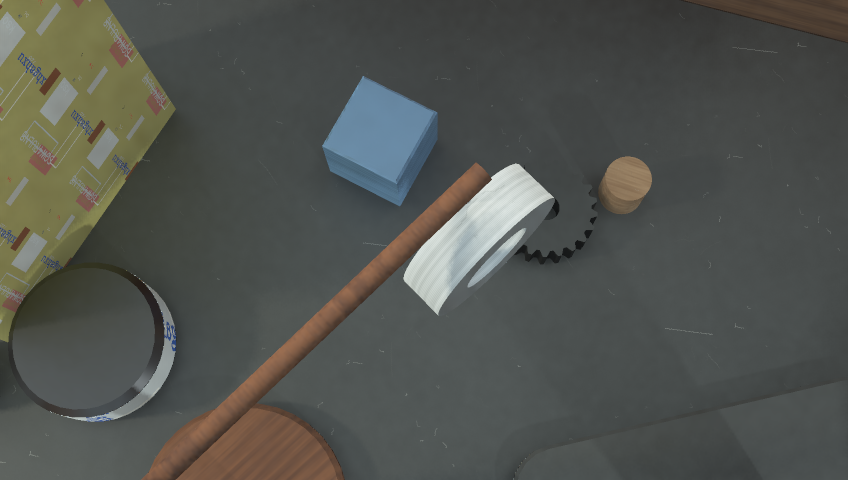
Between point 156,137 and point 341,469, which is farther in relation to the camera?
point 156,137

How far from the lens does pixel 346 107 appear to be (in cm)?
58.1

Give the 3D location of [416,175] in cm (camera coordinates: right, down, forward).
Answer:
(-0.4, -3.8, 61.6)

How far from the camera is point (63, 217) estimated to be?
1.881 feet

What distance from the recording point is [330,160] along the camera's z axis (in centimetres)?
59.7

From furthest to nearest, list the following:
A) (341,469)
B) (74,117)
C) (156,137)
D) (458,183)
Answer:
(156,137)
(341,469)
(74,117)
(458,183)

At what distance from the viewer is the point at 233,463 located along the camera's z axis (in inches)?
22.29

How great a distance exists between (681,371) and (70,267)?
0.345 meters

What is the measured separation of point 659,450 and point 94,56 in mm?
359

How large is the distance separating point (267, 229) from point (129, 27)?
6.22 inches

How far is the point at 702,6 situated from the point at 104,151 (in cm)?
36.7

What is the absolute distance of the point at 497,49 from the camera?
63.9 cm

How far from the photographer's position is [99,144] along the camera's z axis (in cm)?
56.7

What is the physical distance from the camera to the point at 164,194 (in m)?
0.619

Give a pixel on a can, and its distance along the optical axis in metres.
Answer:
(91, 342), 0.562 metres

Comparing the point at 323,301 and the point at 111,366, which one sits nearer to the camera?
the point at 111,366

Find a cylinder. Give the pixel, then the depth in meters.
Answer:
(624, 185), 0.587 meters

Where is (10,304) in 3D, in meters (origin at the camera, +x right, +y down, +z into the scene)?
(-0.226, 0.035, 0.571)

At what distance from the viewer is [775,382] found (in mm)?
587
